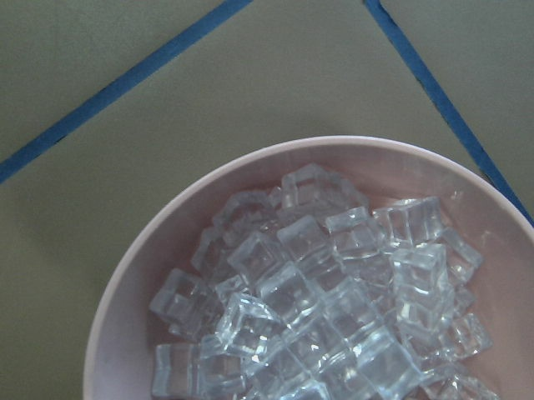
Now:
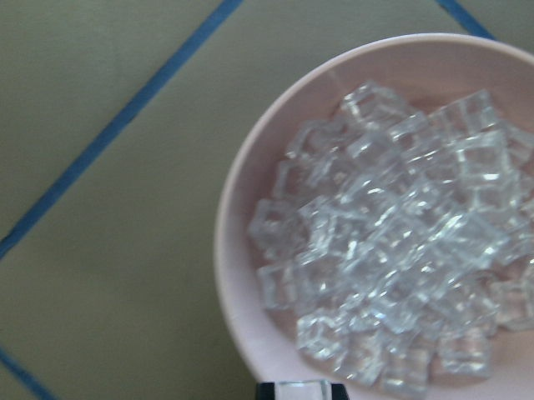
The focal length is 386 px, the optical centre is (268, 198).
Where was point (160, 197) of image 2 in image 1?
[71, 232]
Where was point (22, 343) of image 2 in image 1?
out of view
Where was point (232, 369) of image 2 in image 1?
out of view
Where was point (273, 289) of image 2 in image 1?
[168, 374]
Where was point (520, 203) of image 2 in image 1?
[450, 321]
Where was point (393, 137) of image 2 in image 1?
[329, 229]
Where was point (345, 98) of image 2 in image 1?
[287, 175]
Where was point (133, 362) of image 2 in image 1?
out of view
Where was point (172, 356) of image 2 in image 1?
out of view
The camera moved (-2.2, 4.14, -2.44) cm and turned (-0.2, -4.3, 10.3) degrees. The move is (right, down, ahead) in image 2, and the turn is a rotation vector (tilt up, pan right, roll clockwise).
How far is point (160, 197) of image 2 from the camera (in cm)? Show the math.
In image 1: (71, 232)
Lens distortion: small
Without the rotation = (71, 232) rotated by (0.2, 4.3, -10.3) degrees = (115, 260)
Parallax in y = 260 - 197 = 63 px
Pixels from centre = 260 - 198 = 62 px
Depth = (focal length × move down - pixels from centre × move ahead) / parallax = (386 × 4.14 - 62 × (-2.44)) / 63 = (1598.04 - (-151.28)) / 63 = 1749.32 / 63 = 27.8 cm
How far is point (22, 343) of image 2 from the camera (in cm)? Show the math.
In image 1: out of view, so can't triangulate
Depth ≈ 27.6 cm
